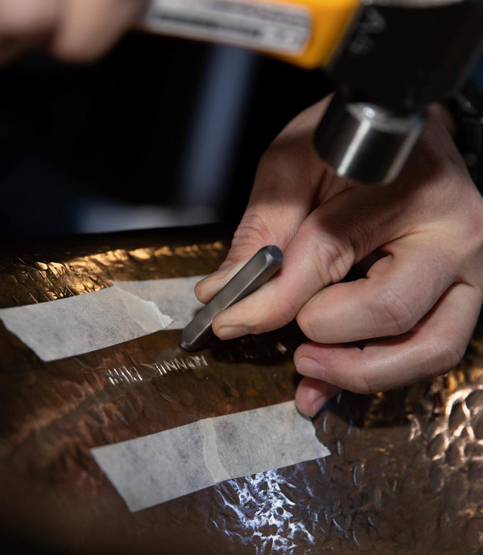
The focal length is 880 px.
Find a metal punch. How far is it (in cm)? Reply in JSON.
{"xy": [232, 295], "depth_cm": 37.3}
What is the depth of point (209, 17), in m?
0.268
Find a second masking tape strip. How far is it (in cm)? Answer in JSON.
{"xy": [208, 453], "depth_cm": 36.9}
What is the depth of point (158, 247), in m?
0.445
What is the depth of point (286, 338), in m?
0.429
